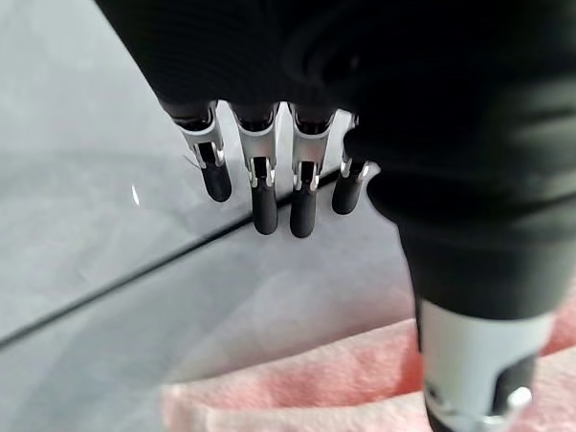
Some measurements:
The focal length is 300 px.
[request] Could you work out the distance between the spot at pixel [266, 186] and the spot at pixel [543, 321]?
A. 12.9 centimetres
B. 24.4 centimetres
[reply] A.
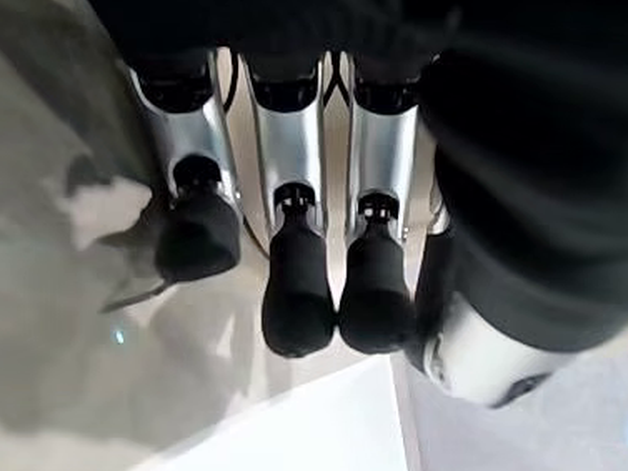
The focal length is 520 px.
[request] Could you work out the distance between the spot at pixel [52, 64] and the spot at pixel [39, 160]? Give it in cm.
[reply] 2.2 centimetres
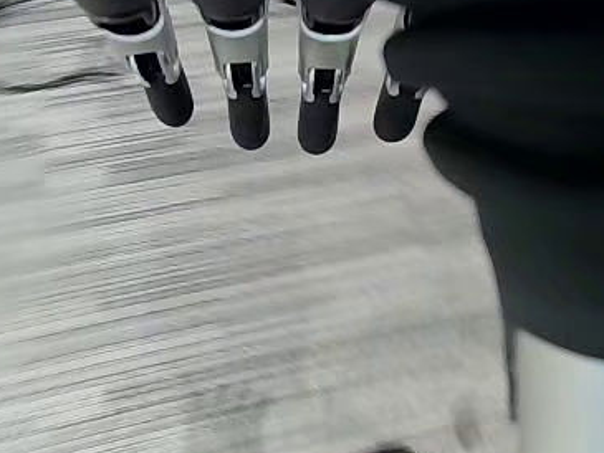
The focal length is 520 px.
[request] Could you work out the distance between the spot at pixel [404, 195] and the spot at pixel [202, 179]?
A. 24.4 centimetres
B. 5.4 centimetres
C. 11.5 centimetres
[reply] A.
